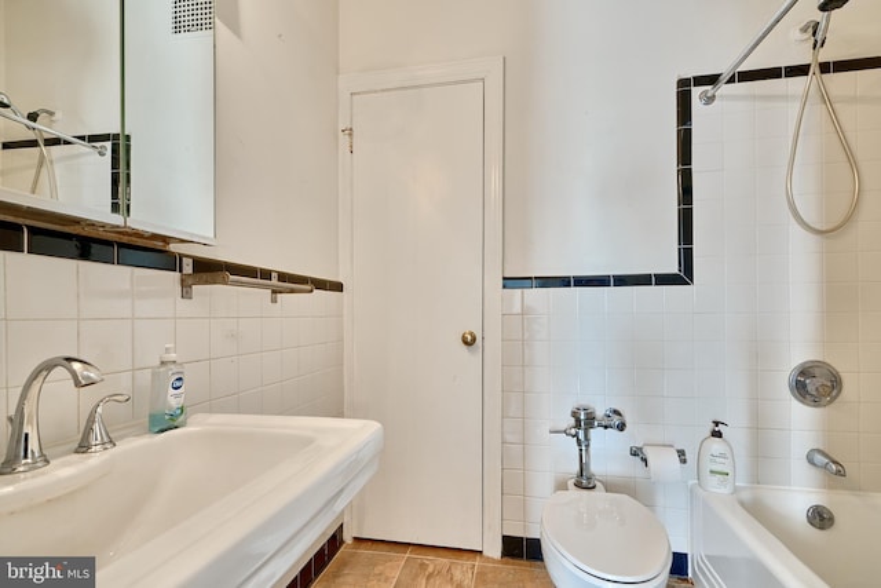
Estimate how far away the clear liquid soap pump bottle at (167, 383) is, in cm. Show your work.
Endpoints: (167, 344), (167, 431)
Physical size ≈ 17.3 cm
Size in pixels = 431 - 344 = 87 px
Focal length ≈ 420 px
Depth = focal length * physical size / size in pixels = 420 * 17.3 / 87 = 83.5 cm
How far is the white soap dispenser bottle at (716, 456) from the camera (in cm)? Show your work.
Endpoints: (716, 419), (716, 492)
Physical size ≈ 25.8 cm
Size in pixels = 492 - 419 = 73 px
Depth = focal length * physical size / size in pixels = 420 * 25.8 / 73 = 148.4 cm
